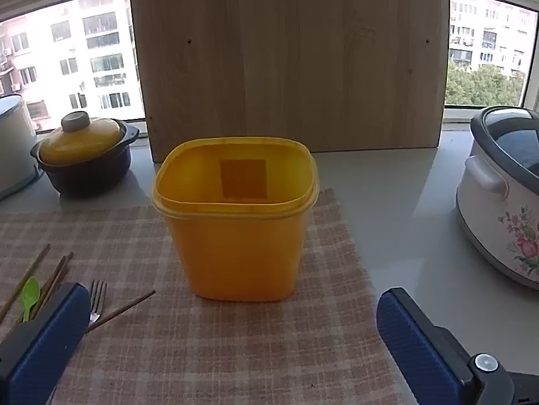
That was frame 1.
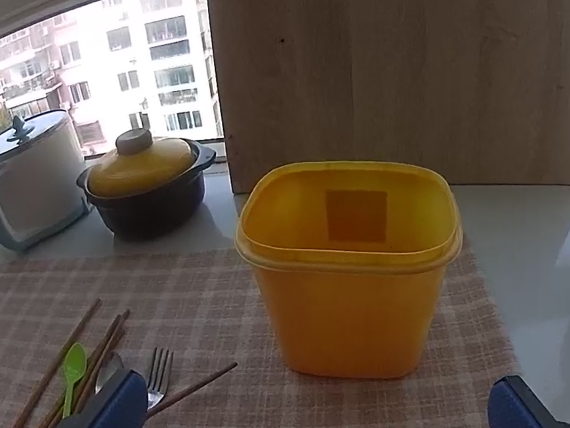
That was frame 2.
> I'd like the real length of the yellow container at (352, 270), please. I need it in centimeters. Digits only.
17.1
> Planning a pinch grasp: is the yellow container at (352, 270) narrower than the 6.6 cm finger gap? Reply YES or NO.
NO
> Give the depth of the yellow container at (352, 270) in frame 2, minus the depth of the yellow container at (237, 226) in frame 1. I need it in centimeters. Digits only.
-4.8
